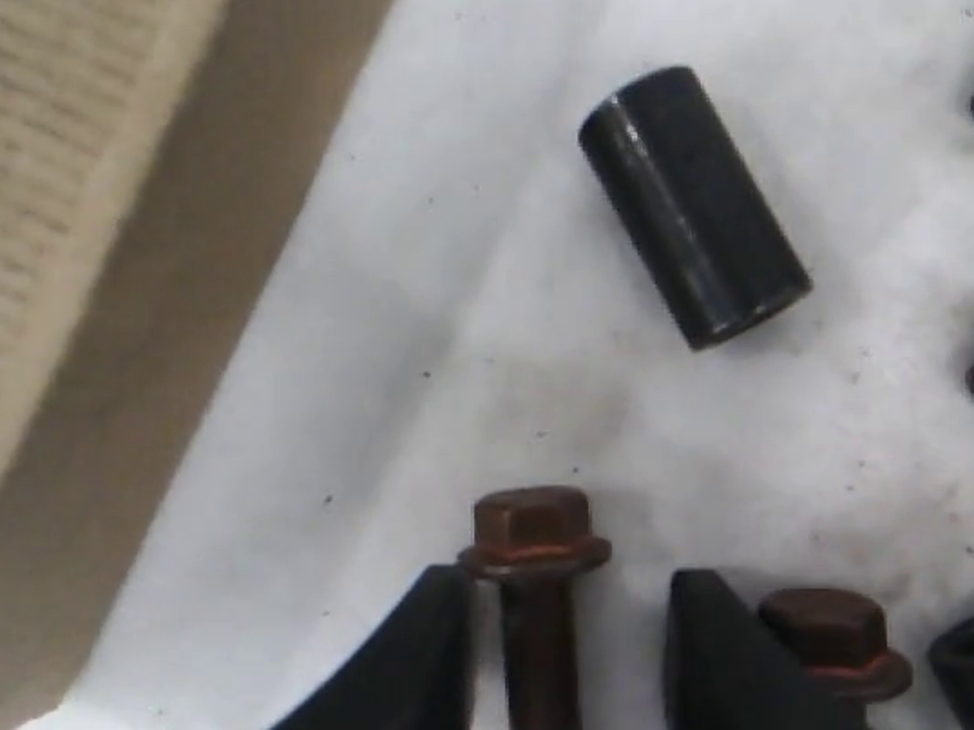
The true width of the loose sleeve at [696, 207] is 1.6 centimetres.
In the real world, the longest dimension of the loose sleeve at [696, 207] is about 3.5 centimetres.
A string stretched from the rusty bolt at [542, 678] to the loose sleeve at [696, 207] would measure 6.2 centimetres.
